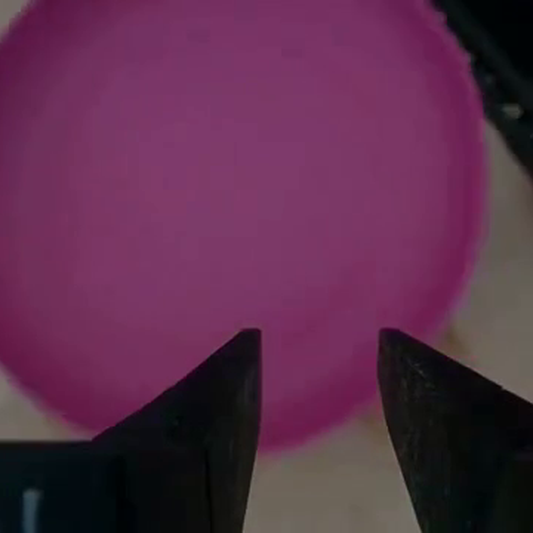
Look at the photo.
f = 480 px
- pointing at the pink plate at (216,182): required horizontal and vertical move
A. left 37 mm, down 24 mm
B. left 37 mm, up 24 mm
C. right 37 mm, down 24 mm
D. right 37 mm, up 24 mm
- B.
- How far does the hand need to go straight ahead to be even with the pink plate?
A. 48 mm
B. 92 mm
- B.
